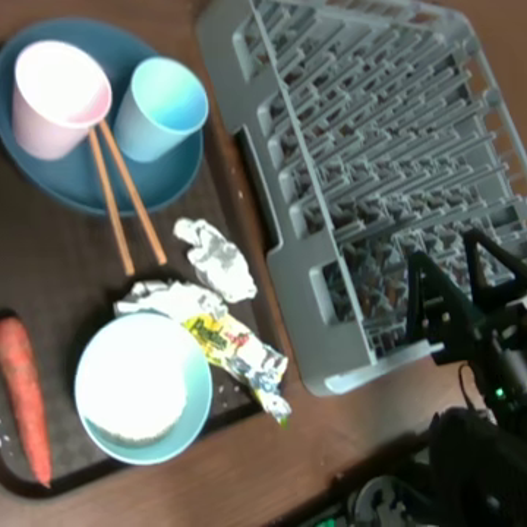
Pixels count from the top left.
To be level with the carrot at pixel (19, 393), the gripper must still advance twenty-one centimetres.
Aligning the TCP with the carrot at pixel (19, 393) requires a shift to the left.
